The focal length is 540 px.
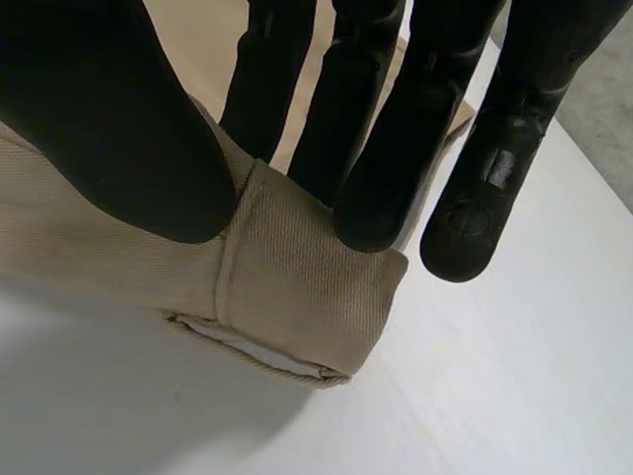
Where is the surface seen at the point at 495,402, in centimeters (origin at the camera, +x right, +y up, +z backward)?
(9.4, -8.7, -28.6)

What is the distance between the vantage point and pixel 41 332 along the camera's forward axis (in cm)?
16.7

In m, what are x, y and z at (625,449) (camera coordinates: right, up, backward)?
(0.194, -0.134, -0.341)

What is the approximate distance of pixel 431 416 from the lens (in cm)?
25.1

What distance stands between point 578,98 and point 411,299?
0.51 metres

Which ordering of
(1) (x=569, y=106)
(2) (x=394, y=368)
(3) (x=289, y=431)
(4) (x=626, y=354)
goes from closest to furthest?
(3) (x=289, y=431) < (2) (x=394, y=368) < (4) (x=626, y=354) < (1) (x=569, y=106)

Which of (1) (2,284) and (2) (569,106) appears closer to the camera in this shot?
(1) (2,284)

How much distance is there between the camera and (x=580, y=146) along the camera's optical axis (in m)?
0.68

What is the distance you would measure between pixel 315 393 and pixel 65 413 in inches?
3.78

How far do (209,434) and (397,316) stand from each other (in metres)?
0.12

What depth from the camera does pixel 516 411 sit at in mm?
294

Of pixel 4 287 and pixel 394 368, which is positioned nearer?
pixel 4 287

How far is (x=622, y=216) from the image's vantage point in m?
0.64

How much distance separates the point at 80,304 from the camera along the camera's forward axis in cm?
18.0

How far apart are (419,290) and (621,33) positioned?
51.3cm

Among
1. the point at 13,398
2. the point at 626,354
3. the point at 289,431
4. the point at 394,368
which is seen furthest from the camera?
the point at 626,354

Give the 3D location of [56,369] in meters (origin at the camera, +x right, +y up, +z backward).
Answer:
(-0.082, -0.042, -0.164)

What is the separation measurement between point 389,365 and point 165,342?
110 millimetres

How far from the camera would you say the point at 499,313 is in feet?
1.10

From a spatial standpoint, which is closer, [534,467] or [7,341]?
[7,341]

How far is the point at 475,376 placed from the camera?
0.940 feet

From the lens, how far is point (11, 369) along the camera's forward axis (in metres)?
0.16

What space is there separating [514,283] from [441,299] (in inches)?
3.52
